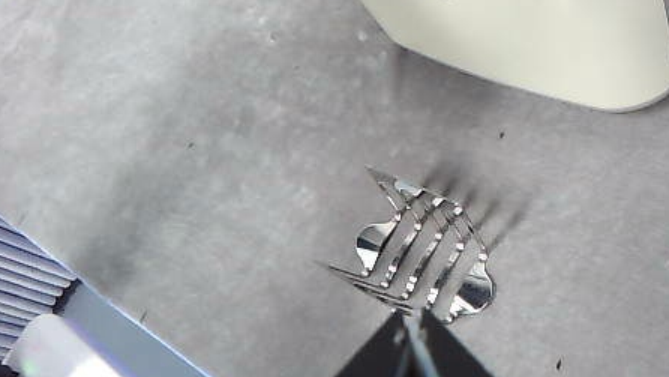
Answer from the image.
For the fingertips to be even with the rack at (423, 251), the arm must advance 12.5 inches.
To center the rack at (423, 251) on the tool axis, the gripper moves 0.3 inches right and 5.2 inches down.
